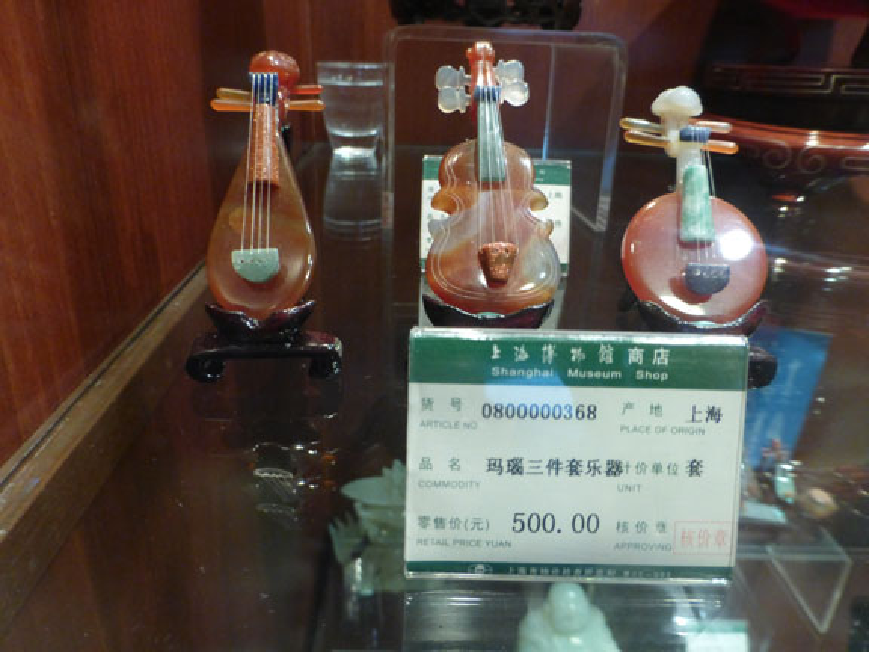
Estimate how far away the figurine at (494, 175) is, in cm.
25.4
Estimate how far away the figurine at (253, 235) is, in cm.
25.2
